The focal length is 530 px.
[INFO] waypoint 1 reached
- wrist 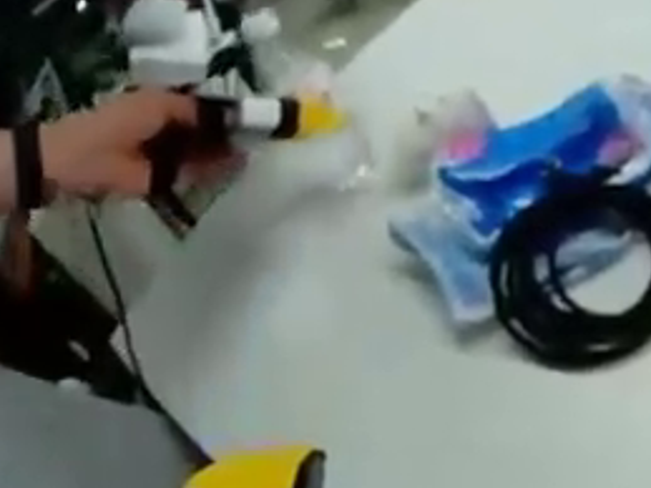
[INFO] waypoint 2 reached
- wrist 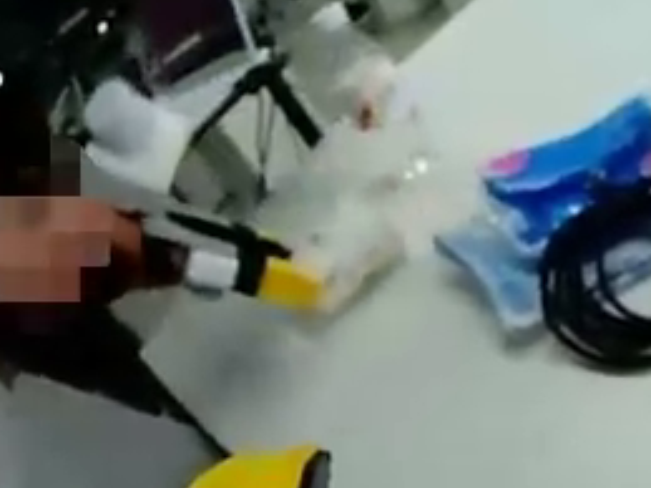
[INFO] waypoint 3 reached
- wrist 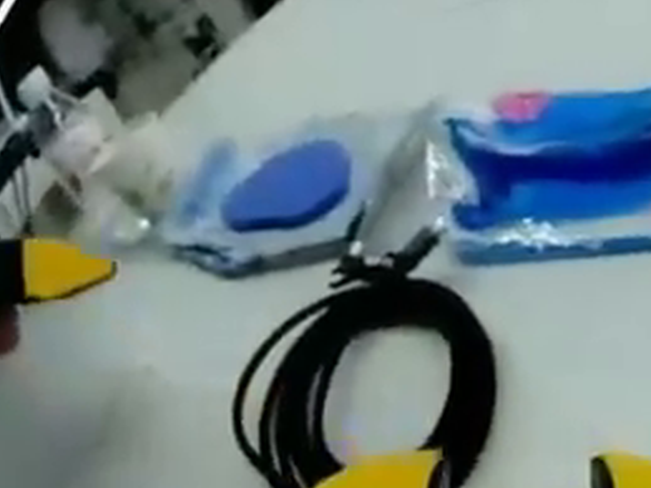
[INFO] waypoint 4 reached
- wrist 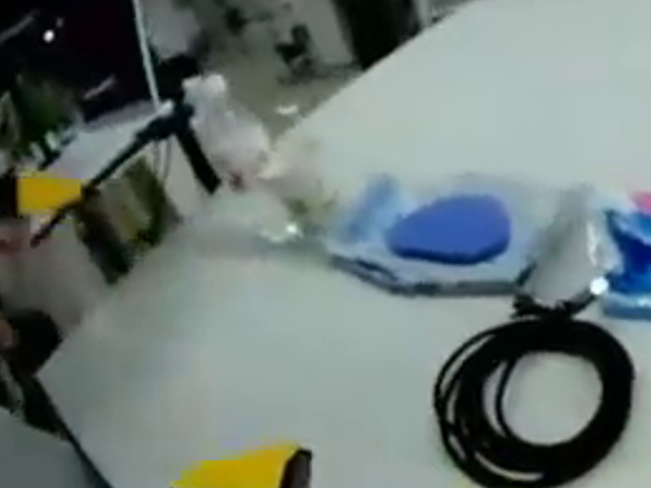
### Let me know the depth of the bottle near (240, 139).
50.6 centimeters.

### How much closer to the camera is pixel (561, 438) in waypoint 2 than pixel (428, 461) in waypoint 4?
4.3 centimeters.

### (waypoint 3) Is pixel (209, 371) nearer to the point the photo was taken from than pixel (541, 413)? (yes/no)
No.

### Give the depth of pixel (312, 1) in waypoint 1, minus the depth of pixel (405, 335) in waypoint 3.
403.0 centimeters.

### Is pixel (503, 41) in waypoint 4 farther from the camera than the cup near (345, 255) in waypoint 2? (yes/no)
Yes.

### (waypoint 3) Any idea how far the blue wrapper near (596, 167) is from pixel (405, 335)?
10.9 centimeters.

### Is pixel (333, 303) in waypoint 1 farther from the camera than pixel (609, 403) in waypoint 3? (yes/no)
Yes.

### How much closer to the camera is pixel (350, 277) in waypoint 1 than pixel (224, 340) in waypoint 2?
9.8 centimeters.

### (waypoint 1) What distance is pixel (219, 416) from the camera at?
39.0 centimeters.

